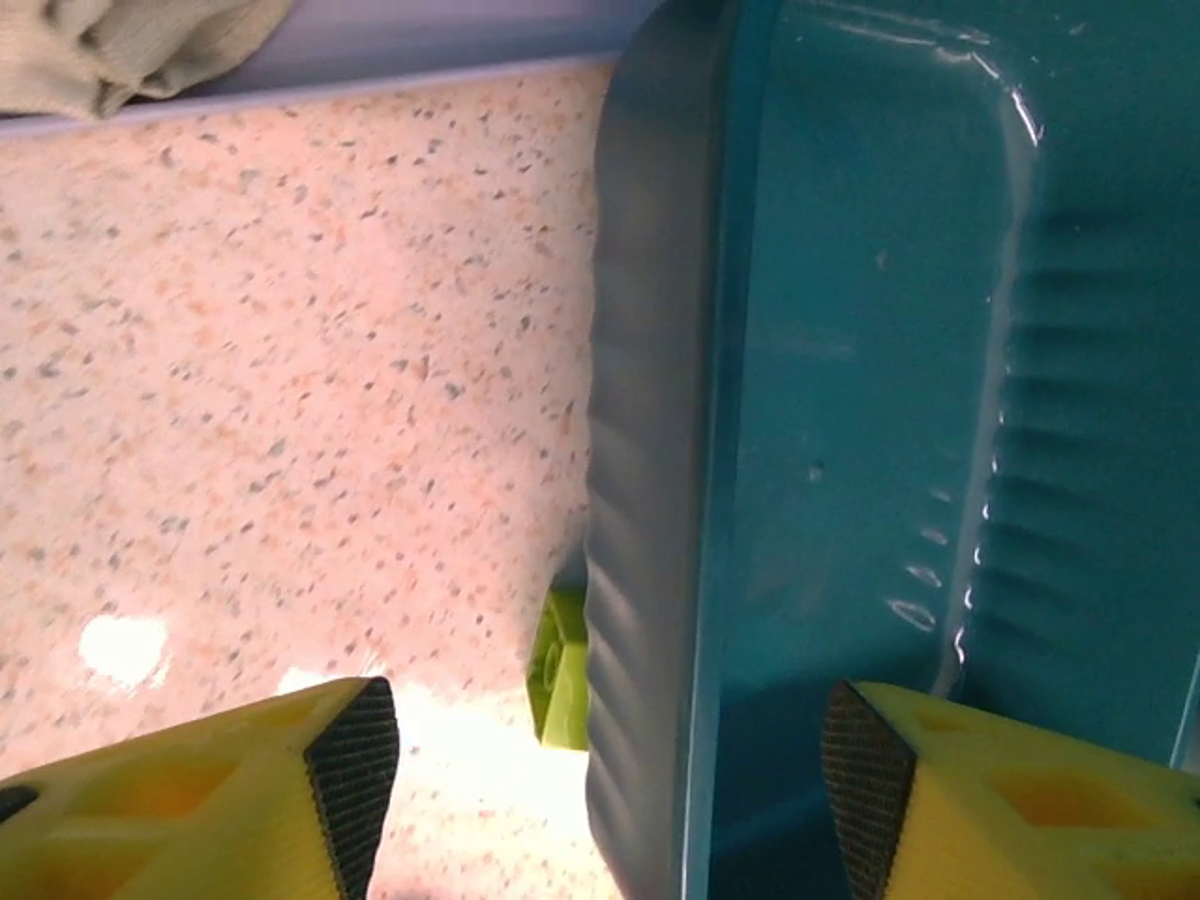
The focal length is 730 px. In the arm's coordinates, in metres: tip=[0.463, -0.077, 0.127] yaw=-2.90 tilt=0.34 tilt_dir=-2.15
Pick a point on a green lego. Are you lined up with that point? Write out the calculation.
Green lego: pixel (559, 668)
Going straight down, the gripper lands at: (509, 477)
Offset right in the picture ≈ 0.008 m
Offset up in the picture ≈ -0.042 m
Picture right, in the arm's axes = (cos(yaw), sin(yaw)) = (cos(-2.90), sin(-2.90)) = (-0.971, -0.239)
Picture up, in the arm's axes = (-sin(yaw), cos(yaw)) = (0.239, -0.971)
Move = offset right * picture right + offset up * picture up = 0.008 * (-0.971, -0.239) + (-0.042) * (0.239, -0.971) = (-0.018, 0.039) m
Goal = tip + move = (0.463, -0.077) + (-0.018, 0.039) = (0.445, -0.038) m
Distance to move = sqrt((-0.018)^2 + 0.039^2) = 0.043 m
Lined up (within 0.02 m)? 0.043 >= 0.02, so no
